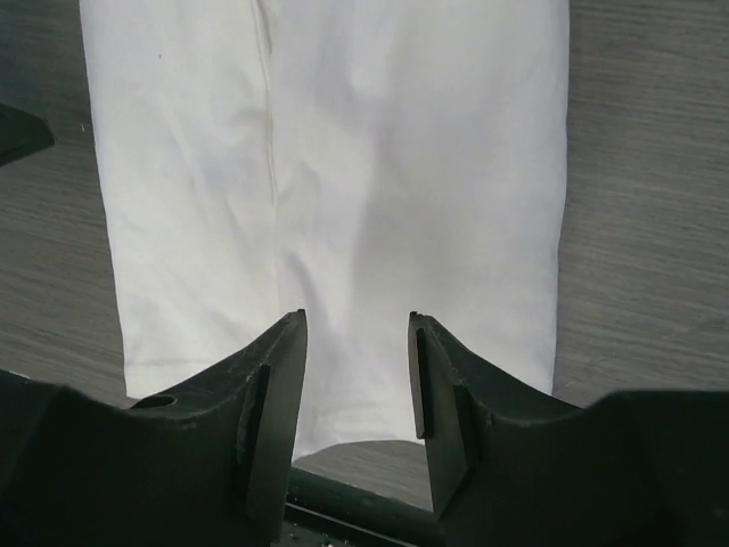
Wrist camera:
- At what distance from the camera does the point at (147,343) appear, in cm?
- 25.9 cm
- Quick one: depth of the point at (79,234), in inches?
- 10.4 in
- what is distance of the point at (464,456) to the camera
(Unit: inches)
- 2.9 in
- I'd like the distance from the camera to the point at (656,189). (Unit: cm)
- 19.1 cm
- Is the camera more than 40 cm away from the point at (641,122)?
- no
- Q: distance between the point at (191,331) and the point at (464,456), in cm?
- 21.5 cm
